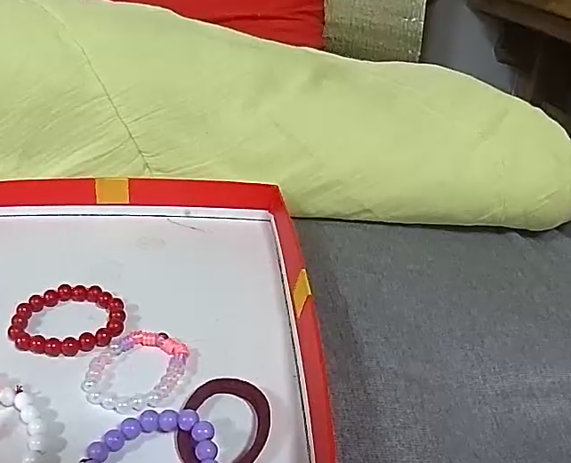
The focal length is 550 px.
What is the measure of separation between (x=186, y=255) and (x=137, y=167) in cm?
10.8

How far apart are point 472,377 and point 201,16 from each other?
0.745 m

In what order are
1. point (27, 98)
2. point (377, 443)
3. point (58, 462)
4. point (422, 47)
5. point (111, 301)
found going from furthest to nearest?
1. point (422, 47)
2. point (27, 98)
3. point (111, 301)
4. point (377, 443)
5. point (58, 462)

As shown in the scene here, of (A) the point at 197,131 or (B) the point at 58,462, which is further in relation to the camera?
(A) the point at 197,131

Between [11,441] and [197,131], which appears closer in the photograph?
[11,441]

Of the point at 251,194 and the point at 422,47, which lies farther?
the point at 422,47

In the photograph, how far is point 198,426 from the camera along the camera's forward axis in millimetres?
222

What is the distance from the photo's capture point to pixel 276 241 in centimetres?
39.0

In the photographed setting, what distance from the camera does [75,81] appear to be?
1.340 feet

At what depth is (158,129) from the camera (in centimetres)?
42.6

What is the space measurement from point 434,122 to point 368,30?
22.97 inches

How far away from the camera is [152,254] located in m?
0.361

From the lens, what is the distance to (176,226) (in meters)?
0.395

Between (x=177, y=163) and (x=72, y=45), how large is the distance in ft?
0.439

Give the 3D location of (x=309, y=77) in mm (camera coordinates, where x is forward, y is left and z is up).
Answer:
(459, -24, 132)

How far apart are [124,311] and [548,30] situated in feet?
2.334

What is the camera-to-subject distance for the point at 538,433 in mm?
275

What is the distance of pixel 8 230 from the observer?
0.371 m

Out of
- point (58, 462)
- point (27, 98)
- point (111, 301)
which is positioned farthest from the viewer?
point (27, 98)

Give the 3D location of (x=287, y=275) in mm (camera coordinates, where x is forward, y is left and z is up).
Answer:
(344, -1, -27)

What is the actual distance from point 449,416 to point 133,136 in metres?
0.310

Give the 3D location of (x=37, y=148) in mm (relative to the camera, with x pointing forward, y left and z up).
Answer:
(417, 199, 75)

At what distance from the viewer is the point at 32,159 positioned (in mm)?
420
